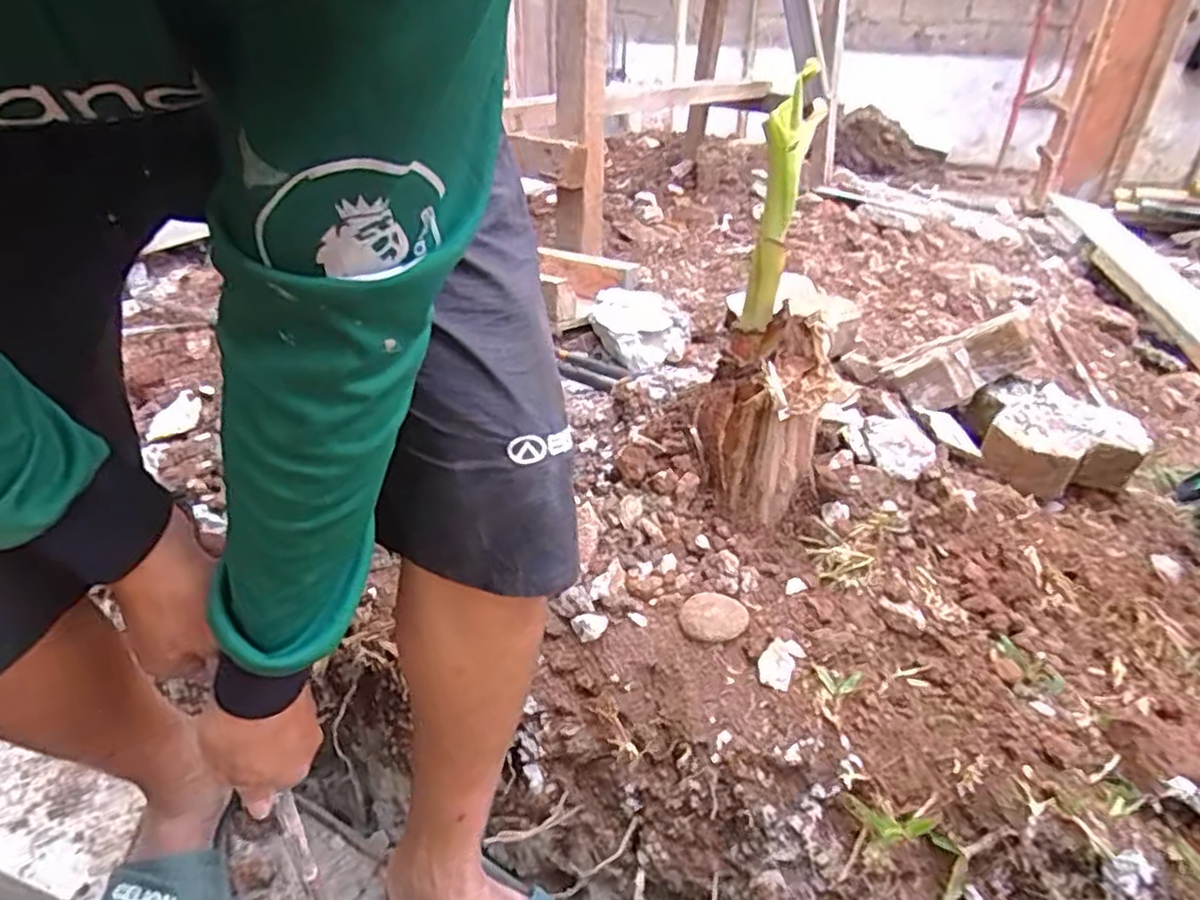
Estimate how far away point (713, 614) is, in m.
0.661
